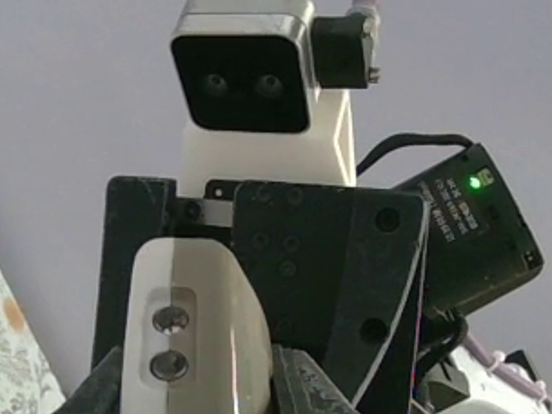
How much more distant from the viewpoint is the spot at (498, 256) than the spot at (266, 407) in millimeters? Roughly 194mm.
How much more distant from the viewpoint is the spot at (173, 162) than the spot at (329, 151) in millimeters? Roughly 590mm.
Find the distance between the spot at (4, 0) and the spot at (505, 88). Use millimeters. Roughly 531mm.
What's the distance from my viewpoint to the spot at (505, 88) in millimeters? Roughly 834mm.
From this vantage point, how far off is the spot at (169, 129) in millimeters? Roughly 844mm.
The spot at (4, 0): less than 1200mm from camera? Yes.
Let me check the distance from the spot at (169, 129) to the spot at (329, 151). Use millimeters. Roughly 604mm.
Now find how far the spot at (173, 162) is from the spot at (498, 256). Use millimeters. Roughly 580mm.
